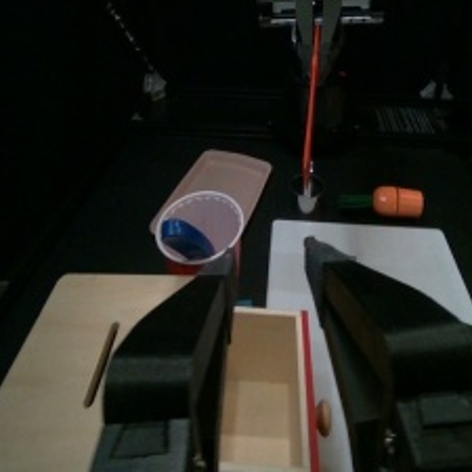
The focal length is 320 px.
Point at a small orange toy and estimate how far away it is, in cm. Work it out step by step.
Pixel: (395, 200)
Endpoints: (372, 201), (422, 201)
Size in the image = 422 − 372 = 50 px
Actual size ≈ 8.0 cm
Distance from the camera = focal length × actual size ÷ size in the image = 320 × 8.0 ÷ 50 = 51.2 cm
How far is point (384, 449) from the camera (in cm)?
8.5
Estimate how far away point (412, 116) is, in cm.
82.3
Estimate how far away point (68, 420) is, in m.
0.232
